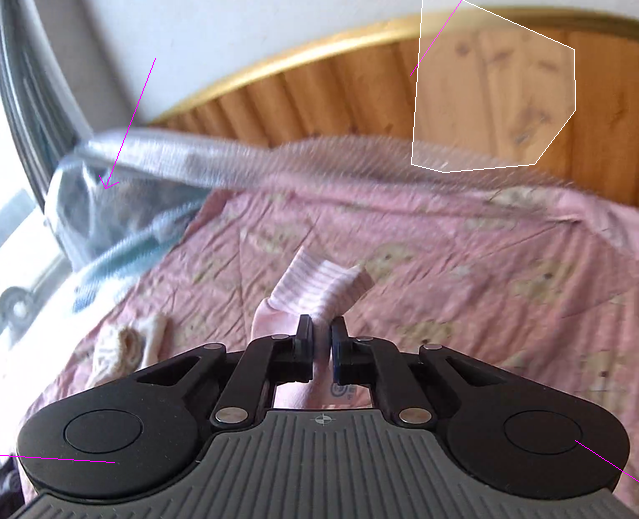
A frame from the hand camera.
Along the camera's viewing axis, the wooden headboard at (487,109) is 27 centimeters out.
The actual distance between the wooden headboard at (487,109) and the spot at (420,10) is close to 13 centimeters.
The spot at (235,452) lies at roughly 5 centimeters from the camera.
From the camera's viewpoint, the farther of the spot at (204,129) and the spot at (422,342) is the spot at (204,129).
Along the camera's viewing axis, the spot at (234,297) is 39 centimeters out.
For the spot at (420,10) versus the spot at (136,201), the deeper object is the spot at (136,201).
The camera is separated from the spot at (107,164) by 61 centimeters.
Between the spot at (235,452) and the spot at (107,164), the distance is 81 centimeters.
